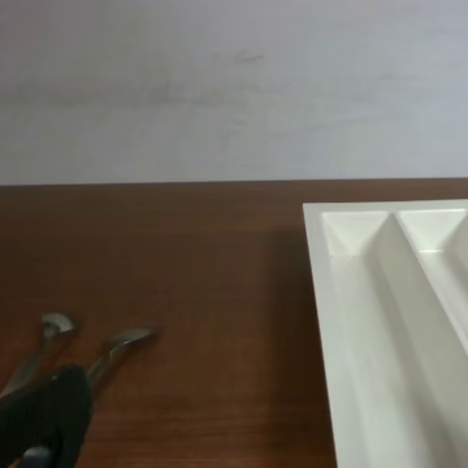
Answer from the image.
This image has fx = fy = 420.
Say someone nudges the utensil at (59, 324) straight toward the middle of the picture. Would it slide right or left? right
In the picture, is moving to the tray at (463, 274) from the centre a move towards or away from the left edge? away from
